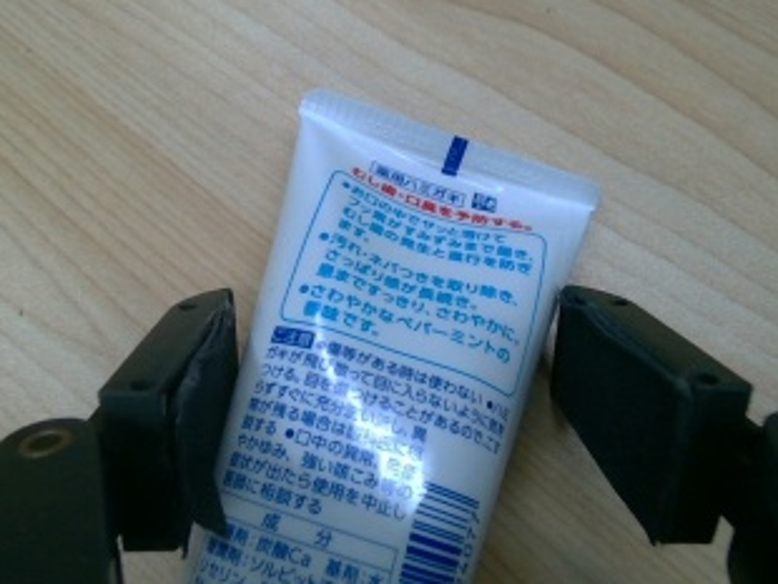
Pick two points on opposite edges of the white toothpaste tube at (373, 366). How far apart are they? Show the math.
True size ~ 4.3 cm
Edge pixels: (250, 336), (522, 404)
Size in pixels = sqrt((522 - 250)**2 + (404 - 336)**2) = 280 px
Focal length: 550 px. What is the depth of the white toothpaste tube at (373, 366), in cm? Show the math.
Distance = focal length * true size / size in pixels = 550 * 4.3 / 280 = 8.4 cm
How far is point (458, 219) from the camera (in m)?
0.087
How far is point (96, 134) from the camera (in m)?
0.118
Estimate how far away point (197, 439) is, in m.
0.071
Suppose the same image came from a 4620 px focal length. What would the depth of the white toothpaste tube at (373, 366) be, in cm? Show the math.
Distance = focal length * true size / size in pixels = 4620 * 4.3 / 280 = 71.0 cm
